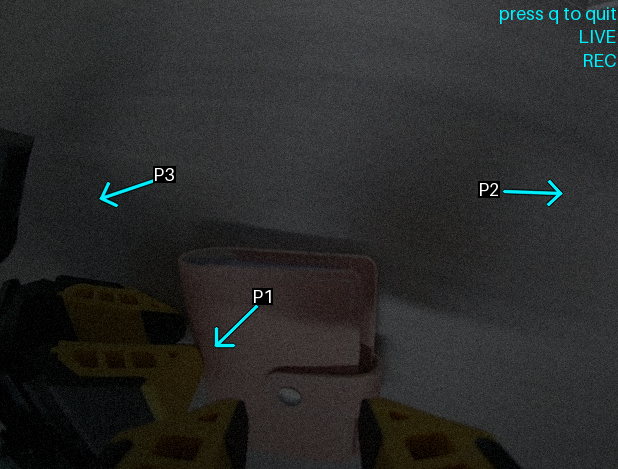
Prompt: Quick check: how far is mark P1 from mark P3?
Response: 10.3 centimeters

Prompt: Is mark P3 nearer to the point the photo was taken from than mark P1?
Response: no

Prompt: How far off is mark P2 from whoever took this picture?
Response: 9.5 centimeters

